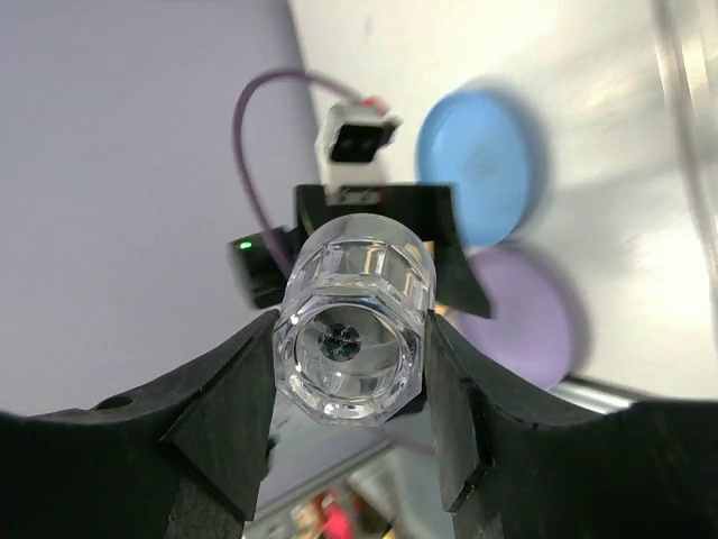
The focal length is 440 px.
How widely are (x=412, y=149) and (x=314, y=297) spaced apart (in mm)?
593

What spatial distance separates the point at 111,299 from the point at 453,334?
82.4 cm

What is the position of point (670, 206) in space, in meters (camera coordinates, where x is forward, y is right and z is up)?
(0.394, 0.273, 0.055)

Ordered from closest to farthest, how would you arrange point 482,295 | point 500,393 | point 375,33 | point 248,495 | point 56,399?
point 500,393 < point 248,495 < point 482,295 < point 375,33 < point 56,399

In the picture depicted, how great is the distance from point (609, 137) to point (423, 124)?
0.25m

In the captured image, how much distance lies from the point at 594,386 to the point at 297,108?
2.509 ft

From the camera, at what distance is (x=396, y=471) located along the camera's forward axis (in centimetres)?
110.6

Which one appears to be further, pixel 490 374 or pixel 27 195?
pixel 27 195

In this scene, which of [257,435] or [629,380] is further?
[629,380]

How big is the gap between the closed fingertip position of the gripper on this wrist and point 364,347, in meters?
0.01

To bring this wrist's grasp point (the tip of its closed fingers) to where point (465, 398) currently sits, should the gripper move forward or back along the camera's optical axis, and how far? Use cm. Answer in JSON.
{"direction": "back", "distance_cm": 6.8}

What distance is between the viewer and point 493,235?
572 mm

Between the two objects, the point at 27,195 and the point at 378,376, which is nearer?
the point at 378,376

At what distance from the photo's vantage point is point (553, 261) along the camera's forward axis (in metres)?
0.52

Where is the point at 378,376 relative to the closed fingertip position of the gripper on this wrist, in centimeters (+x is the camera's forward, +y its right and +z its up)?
(-0.9, 0.9, -1.6)

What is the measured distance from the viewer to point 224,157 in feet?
2.86

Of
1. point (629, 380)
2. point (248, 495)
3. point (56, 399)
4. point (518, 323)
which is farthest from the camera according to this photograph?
point (56, 399)

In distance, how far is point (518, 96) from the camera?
496 millimetres

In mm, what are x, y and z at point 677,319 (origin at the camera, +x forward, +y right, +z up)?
(417, 296, -50)

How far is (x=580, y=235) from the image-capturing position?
47.9 centimetres

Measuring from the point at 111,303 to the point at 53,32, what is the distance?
0.47 meters

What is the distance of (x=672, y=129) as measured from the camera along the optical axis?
375 millimetres

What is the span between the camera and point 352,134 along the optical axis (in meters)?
0.33

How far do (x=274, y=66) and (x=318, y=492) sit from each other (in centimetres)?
92.2

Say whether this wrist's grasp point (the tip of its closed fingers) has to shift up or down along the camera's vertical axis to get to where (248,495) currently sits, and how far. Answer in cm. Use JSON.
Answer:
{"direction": "down", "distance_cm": 3.4}

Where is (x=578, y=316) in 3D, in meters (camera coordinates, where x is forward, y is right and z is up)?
(0.512, 0.246, -0.057)

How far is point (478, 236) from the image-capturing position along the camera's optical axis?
0.59 meters
